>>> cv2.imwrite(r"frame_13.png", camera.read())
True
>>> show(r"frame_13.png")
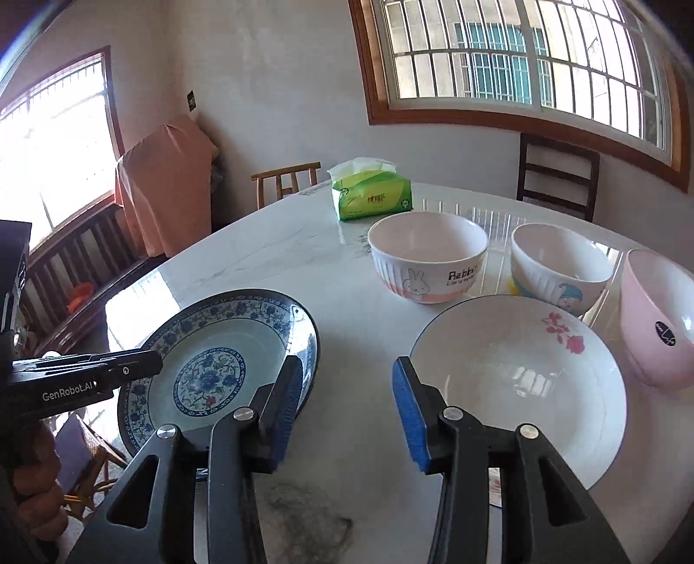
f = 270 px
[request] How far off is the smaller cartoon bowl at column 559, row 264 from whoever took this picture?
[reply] 225 millimeters
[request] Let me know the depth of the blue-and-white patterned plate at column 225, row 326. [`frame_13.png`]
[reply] 250 millimeters
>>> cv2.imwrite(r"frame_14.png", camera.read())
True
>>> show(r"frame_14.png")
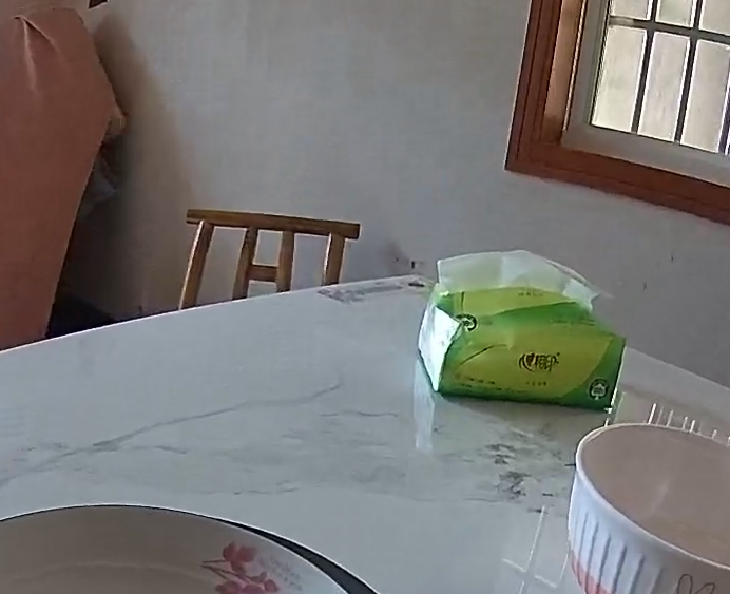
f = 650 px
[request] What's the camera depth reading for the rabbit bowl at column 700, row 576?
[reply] 172 millimeters
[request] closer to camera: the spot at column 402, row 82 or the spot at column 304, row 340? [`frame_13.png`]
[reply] the spot at column 304, row 340
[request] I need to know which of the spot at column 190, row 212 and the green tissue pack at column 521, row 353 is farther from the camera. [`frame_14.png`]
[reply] the spot at column 190, row 212
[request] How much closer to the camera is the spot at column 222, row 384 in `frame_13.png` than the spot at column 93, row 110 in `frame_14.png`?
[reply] 1837 millimeters
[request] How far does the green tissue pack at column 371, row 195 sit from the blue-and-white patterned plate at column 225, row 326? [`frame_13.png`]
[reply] 309 millimeters
